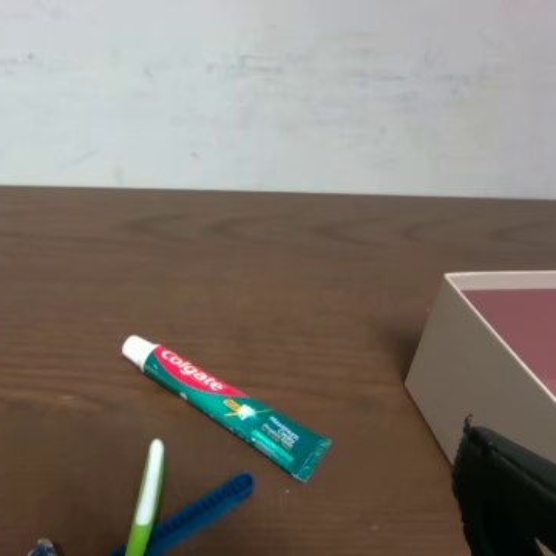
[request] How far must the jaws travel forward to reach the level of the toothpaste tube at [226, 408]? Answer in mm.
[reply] Around 164 millimeters to go.
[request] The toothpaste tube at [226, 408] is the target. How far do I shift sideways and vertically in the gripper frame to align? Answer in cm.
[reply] Shift 1.3 centimeters right and 12.9 centimeters down.
